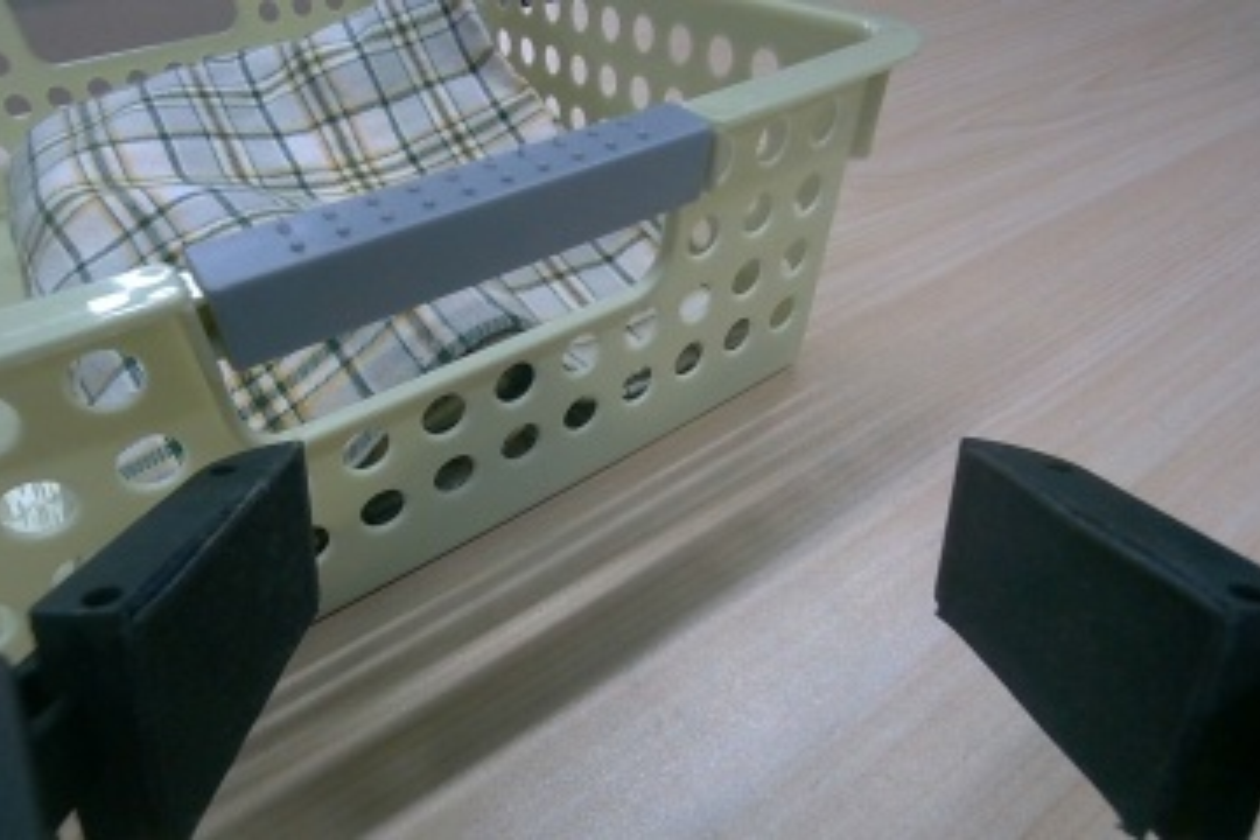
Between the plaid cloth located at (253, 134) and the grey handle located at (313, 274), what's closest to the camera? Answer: the grey handle
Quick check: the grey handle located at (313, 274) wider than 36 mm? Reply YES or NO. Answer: NO
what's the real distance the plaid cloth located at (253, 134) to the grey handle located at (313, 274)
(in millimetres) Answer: about 158 mm
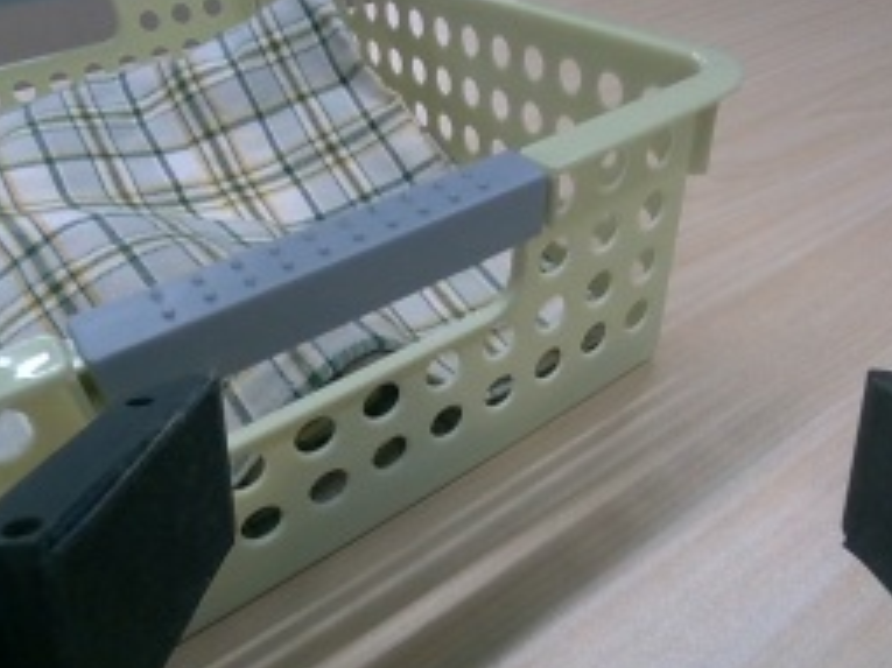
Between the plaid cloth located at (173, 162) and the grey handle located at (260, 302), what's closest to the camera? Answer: the grey handle
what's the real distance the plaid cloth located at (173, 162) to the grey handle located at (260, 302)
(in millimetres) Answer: about 153 mm
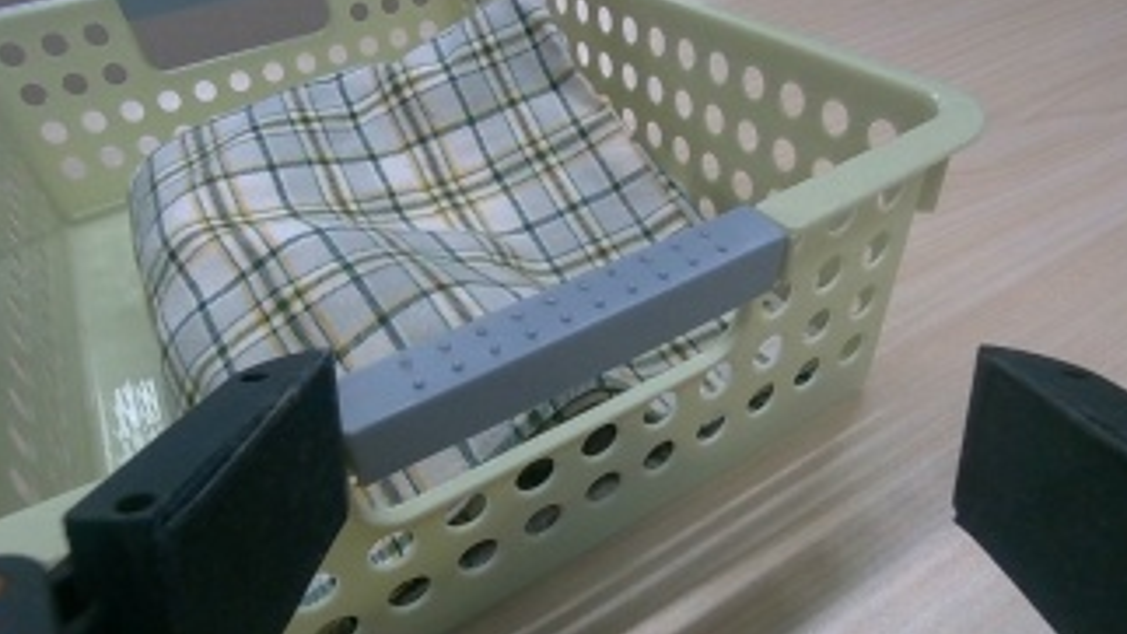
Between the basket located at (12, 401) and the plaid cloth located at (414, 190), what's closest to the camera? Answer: the basket
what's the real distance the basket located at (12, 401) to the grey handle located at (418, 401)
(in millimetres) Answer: about 131 mm
